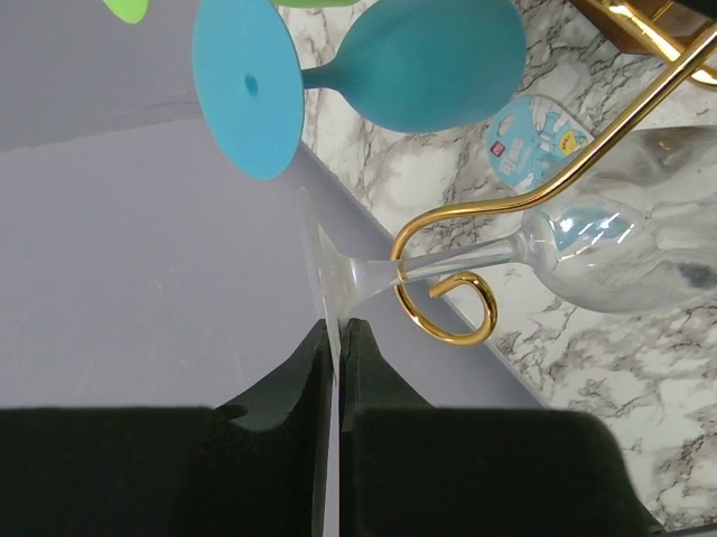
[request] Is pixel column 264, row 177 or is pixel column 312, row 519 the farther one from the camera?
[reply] pixel column 264, row 177
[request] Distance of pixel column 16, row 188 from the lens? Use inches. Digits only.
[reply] 18.5
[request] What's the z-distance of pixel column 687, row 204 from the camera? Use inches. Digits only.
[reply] 5.4
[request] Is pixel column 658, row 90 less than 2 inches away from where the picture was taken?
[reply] no
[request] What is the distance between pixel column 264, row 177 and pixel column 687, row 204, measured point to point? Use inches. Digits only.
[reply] 6.1
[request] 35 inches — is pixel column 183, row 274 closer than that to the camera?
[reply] yes
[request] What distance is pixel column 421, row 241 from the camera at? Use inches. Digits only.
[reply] 20.0
